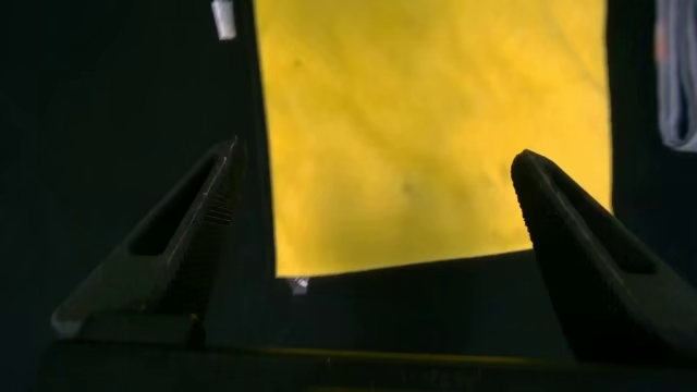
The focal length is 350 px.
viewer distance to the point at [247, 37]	25.0 cm
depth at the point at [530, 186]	10.9 cm
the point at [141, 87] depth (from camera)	24.4 cm
